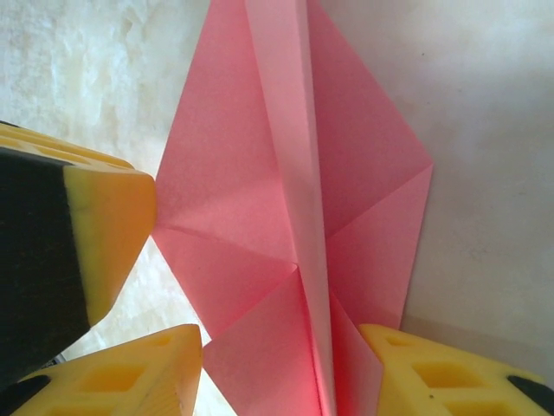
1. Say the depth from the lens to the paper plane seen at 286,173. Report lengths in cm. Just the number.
10.0
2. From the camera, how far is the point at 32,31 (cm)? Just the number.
28.7
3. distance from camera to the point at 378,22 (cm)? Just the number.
9.2
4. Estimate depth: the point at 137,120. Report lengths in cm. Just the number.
18.0
